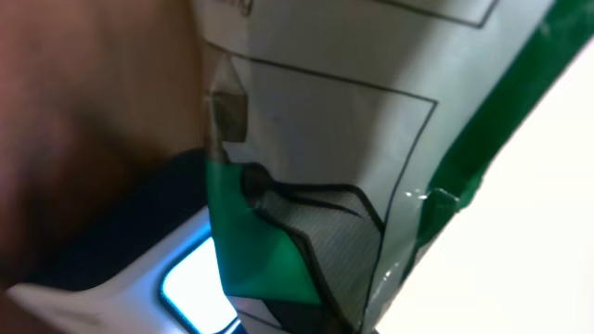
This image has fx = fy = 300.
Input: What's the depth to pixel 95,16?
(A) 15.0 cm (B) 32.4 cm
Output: (A)
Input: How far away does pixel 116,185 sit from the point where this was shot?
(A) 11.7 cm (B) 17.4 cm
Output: (B)
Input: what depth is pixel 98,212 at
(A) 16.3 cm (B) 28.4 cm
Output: (A)
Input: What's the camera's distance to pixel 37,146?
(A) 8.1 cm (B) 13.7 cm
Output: (B)
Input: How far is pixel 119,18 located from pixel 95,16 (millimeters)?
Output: 13 mm
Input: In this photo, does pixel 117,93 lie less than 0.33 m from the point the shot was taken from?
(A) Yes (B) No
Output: (A)
